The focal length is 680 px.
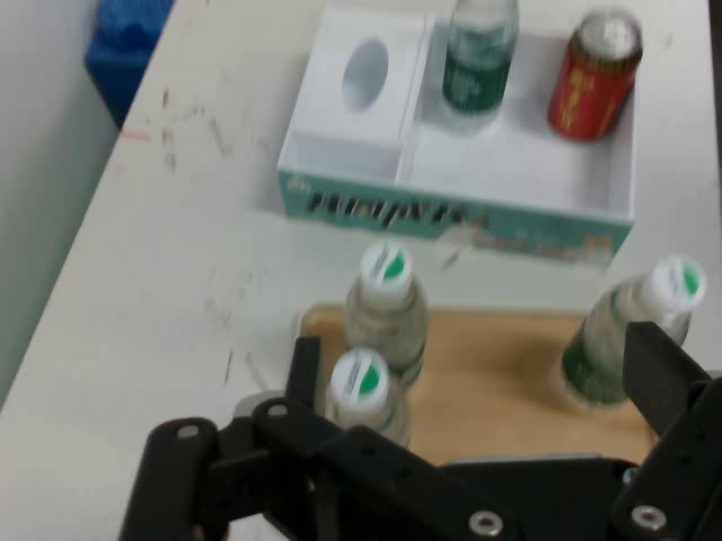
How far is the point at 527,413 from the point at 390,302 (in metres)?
0.20

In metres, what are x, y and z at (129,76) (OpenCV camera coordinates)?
(-0.296, -0.247, 0.875)

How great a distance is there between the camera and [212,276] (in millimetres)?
623

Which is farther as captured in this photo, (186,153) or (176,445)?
(186,153)

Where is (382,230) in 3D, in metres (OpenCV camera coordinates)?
(0.020, -0.036, 0.631)

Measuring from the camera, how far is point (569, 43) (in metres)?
0.60

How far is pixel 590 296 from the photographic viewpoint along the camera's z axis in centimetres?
60.4

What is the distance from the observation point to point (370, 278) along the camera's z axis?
1.323 feet

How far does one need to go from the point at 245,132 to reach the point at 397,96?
17.2cm

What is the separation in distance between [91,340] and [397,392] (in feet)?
1.03

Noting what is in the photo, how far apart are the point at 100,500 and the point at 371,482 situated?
498 millimetres

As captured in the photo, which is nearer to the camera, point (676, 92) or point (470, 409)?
point (470, 409)

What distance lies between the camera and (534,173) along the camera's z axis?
2.162ft

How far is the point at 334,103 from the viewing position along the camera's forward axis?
0.61 metres

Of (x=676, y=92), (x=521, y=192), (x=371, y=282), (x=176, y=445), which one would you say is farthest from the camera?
(x=676, y=92)

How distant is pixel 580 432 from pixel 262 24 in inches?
21.29

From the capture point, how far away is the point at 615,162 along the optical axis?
641mm

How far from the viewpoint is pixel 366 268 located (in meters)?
0.41

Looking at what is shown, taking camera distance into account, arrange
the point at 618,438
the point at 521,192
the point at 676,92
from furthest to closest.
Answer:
the point at 676,92 → the point at 521,192 → the point at 618,438

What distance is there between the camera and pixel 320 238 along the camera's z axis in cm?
63.8

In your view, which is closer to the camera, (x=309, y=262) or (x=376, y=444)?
(x=376, y=444)

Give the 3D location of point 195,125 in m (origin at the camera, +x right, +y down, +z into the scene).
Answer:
(-0.170, -0.148, 0.702)

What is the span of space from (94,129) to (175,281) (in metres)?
0.40
